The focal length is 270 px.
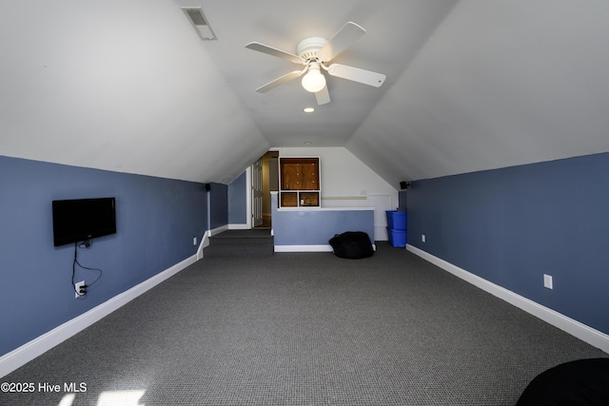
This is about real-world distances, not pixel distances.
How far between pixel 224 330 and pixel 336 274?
2.00m

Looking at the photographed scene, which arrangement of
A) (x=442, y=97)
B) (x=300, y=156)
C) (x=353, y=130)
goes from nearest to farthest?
(x=442, y=97)
(x=353, y=130)
(x=300, y=156)

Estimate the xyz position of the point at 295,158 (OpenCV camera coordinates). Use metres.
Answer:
(-0.22, -1.08, 6.40)

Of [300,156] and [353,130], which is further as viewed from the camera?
[300,156]

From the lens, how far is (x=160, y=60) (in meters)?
2.00

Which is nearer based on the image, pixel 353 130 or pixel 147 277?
pixel 147 277

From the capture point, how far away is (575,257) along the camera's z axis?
7.16 feet

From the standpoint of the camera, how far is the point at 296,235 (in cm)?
552

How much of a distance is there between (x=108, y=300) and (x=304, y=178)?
14.8 feet

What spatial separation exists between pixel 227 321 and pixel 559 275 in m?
3.00

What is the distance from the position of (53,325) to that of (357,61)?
3387 millimetres

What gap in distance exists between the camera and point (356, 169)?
6.66m

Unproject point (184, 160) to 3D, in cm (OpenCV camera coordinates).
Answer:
(-169, -60, 372)

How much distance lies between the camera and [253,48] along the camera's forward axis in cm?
176

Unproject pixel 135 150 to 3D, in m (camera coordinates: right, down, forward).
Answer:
(-1.76, -0.54, 2.77)

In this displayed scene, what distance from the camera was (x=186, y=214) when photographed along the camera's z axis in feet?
14.8

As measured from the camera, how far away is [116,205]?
2.88 metres

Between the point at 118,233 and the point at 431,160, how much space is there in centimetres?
416

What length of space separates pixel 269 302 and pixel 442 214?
3045mm

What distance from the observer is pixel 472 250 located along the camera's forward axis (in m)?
3.49

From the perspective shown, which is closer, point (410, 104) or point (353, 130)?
point (410, 104)

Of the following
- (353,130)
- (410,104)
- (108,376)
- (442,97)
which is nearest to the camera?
(108,376)

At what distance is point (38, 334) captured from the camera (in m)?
2.00
